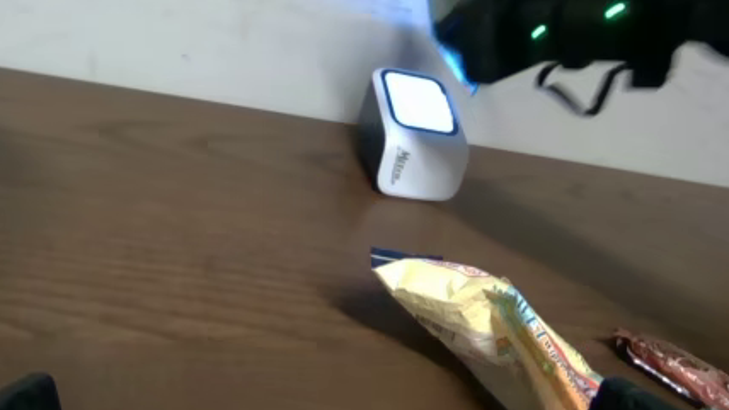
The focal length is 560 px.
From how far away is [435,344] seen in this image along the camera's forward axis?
1.230ft

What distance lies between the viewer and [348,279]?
405mm

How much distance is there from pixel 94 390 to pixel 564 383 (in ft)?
0.751

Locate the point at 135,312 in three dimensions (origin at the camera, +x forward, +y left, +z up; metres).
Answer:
(0.316, 0.136, -0.064)

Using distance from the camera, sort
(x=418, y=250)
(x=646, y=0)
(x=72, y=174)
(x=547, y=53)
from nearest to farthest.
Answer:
(x=646, y=0), (x=547, y=53), (x=72, y=174), (x=418, y=250)

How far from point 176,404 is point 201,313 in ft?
0.220

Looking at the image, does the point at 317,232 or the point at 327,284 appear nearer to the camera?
the point at 327,284

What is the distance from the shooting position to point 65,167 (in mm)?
412

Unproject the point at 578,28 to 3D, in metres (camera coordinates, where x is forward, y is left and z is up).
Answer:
(0.349, -0.130, 0.108)

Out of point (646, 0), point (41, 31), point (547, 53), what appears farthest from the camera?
point (41, 31)

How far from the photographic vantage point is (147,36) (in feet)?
1.768

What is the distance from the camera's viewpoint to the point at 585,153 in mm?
762

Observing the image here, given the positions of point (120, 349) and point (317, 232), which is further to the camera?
point (317, 232)

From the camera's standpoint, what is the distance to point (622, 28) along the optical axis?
0.332 m

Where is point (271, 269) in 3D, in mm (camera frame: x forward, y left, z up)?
(387, 66, -46)

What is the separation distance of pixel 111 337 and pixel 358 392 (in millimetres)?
143

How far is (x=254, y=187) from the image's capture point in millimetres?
472

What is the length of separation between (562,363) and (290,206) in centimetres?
25.7

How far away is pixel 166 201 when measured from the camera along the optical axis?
0.416 meters

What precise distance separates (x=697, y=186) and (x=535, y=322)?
0.694 m

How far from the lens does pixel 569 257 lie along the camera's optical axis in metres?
0.538

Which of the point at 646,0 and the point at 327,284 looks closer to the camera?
the point at 646,0

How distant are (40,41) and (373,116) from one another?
0.335m
